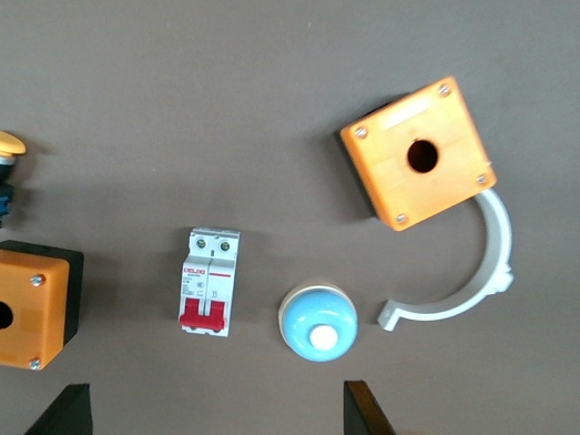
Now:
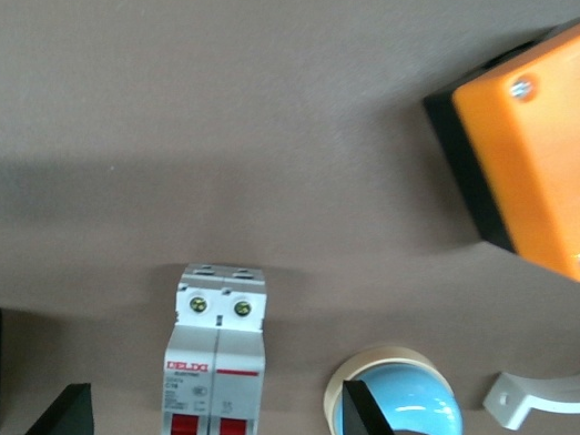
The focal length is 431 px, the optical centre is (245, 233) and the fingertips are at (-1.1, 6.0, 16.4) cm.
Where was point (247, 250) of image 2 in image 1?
[231, 219]
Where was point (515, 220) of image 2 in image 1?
[372, 200]
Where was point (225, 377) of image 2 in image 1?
[213, 277]
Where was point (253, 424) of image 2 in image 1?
[228, 304]
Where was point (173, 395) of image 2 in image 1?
[186, 287]
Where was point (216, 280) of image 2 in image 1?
[212, 232]
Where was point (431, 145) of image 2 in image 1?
[340, 159]
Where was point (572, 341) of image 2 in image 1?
[430, 280]
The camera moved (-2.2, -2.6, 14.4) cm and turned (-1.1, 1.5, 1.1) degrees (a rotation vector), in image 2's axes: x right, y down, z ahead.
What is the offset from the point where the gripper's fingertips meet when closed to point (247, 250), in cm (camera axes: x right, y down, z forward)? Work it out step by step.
Match in image 1: (231, 219)
Lens distortion: small
Corrected for the turn = (231, 219) rotated by (1.1, -1.5, -1.1) degrees = (219, 211)
Shift in y = 211 - 250 = -39 px
Pixels from centre = 211 - 233 = -22 px
Depth = (focal length * move down - pixels from centre * move ahead) / shift = (431 * (-2.6) - (-22) * 14.4) / (-39) = (-1120.6 - (-316.8)) / (-39) = -803.8 / (-39) = 20.6 cm
Right of the camera = (x - centre x) * depth / focal length = (247 - 245) * 20.6 / 431 = 0.1 cm
Down from the camera = (y - centre y) * depth / focal length = (250 - 233) * 20.6 / 431 = 0.8 cm
From the fingertips = (right, down, depth) - fingertips = (0.1, 0.8, 20.6) - (-1.1, 6.0, 16.4) = (1.2, -5.2, 4.2) cm
Between the fingers? no
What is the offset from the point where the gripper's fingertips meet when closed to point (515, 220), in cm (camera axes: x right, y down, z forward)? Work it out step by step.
Match in image 1: (372, 200)
Lens distortion: small
Corrected for the turn = (372, 200) rotated by (1.1, -1.5, -1.1) degrees = (359, 190)
Shift in x = 359 - 515 = -156 px
Pixels from centre = 359 - 245 = 114 px
Depth = (focal length * move right - pixels from centre * move ahead) / shift = (431 * (-2.2) - 114 * 14.4) / (-156) = (-948.2 - 1641.6) / (-156) = -2589.8 / (-156) = 16.6 cm
Right of the camera = (x - centre x) * depth / focal length = (515 - 245) * 16.6 / 431 = 10.4 cm
Down from the camera = (y - centre y) * depth / focal length = (220 - 233) * 16.6 / 431 = -0.5 cm
From the fingertips = (right, down, depth) - fingertips = (10.4, -0.5, 16.6) - (-1.1, 6.0, 16.4) = (11.5, -6.5, 0.2) cm
Between the fingers? no
